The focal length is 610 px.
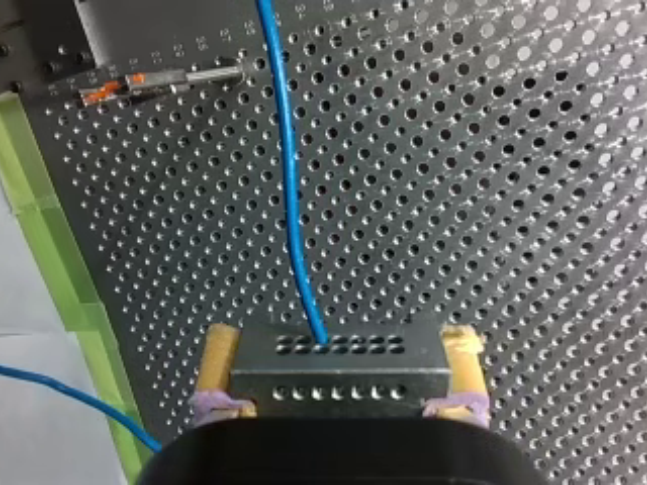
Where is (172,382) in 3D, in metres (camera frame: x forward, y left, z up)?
(0.569, 0.141, -0.131)

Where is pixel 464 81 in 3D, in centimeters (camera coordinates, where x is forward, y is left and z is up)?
(41.6, -9.5, 10.9)

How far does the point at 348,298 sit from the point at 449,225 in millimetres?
102

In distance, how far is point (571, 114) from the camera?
40.4cm

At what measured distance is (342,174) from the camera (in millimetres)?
459

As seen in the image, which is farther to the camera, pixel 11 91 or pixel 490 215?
pixel 11 91

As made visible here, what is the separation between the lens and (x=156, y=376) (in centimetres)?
57.1

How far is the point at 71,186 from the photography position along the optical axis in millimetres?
528

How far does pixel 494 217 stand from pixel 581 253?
0.215ft

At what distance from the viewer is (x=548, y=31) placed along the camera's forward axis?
15.44 inches

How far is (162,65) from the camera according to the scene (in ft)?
1.544

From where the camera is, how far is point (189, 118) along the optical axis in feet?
1.569

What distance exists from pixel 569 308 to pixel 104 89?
1.129 feet

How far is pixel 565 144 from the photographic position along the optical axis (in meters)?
0.411

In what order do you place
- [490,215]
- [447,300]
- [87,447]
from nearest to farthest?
[490,215] → [447,300] → [87,447]

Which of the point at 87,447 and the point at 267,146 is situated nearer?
the point at 267,146

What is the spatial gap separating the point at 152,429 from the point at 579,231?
42.9 centimetres

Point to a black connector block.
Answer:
(338, 370)

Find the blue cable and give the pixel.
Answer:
[288, 182]
